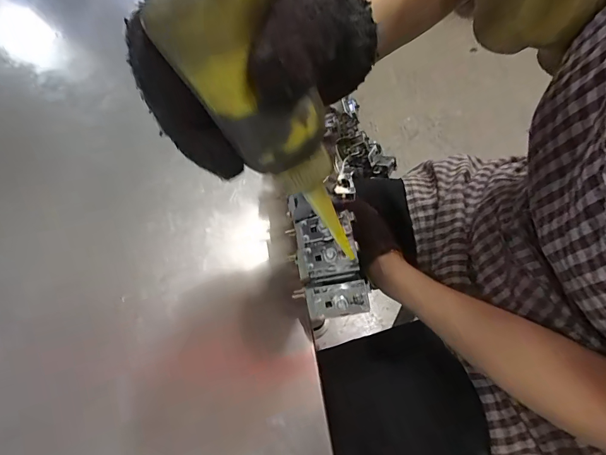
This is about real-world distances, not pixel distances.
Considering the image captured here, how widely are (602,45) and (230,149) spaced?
23.9 cm

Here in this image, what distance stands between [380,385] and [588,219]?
32.5cm

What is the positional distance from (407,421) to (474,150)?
118.3 cm

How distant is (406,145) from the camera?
1.396 metres

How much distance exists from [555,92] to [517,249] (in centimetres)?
15.6

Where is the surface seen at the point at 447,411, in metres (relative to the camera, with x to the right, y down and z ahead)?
(0.163, 0.208, 0.420)

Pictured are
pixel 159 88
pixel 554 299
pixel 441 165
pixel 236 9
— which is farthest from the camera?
pixel 441 165

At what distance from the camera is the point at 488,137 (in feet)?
4.418

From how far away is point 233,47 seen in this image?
12.9 centimetres

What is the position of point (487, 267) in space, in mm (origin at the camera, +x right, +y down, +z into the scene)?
(201, 44, 405)

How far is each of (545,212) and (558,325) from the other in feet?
0.422

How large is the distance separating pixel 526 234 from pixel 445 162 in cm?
20.1

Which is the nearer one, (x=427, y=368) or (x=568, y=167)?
(x=568, y=167)

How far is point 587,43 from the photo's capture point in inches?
9.69

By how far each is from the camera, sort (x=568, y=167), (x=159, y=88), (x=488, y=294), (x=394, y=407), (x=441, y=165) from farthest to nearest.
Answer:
(x=441, y=165) > (x=394, y=407) > (x=488, y=294) > (x=568, y=167) > (x=159, y=88)

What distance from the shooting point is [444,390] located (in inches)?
17.21

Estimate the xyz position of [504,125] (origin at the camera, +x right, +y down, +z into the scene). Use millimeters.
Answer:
(718, -363, 1325)

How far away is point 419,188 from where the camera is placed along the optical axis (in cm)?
51.5

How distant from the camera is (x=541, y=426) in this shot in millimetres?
346

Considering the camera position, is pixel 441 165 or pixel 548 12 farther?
pixel 441 165

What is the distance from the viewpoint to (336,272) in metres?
0.280

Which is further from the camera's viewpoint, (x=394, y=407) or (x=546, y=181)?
(x=394, y=407)

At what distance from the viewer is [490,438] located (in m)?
0.345
